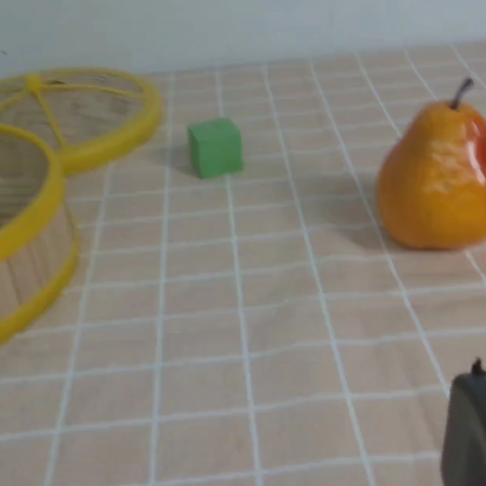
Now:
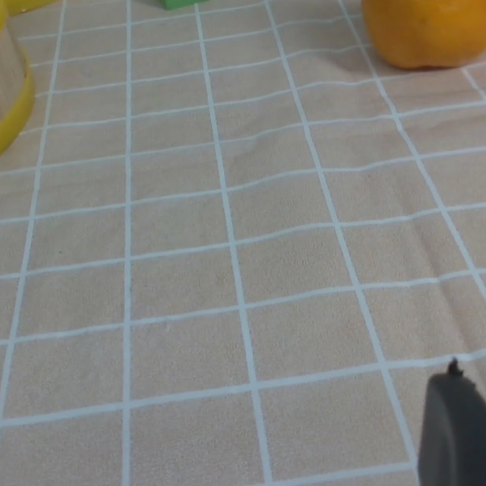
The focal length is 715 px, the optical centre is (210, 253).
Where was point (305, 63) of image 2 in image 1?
[322, 237]
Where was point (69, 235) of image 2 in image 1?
[102, 394]
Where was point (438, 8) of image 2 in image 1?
[444, 204]
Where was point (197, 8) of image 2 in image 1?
[228, 178]
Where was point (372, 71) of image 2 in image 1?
[384, 249]
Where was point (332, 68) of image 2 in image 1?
[347, 243]
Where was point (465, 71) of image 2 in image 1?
[468, 254]
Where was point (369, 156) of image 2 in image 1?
[379, 330]
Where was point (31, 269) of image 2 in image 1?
[65, 426]
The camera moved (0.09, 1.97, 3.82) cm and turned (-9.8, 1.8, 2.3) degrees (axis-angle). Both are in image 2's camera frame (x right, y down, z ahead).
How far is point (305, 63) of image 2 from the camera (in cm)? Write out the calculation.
Match in image 1: (322, 237)
Lens distortion: small
Without the rotation = (322, 237) rotated by (9.8, -1.8, -2.3) degrees = (298, 109)
Shift in y = 109 - 63 = 46 px
Pixels from centre = 109 - 253 = -144 px
Depth = (focal length * move down - pixels from centre * move ahead) / shift = (715 * 1.97 - (-144) * 3.82) / 46 = (1408.55 - (-550.08)) / 46 = 1958.63 / 46 = 42.6 cm
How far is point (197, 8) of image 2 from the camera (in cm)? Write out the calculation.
Match in image 1: (228, 178)
Lens distortion: small
Without the rotation = (228, 178) rotated by (9.8, -1.8, -2.3) degrees = (200, 51)
Shift in y = 51 - 8 = 43 px
Pixels from centre = 51 - 253 = -202 px
Depth = (focal length * move down - pixels from centre * move ahead) / shift = (715 * 1.97 - (-202) * 3.82) / 43 = (1408.55 - (-771.64)) / 43 = 2180.19 / 43 = 50.7 cm
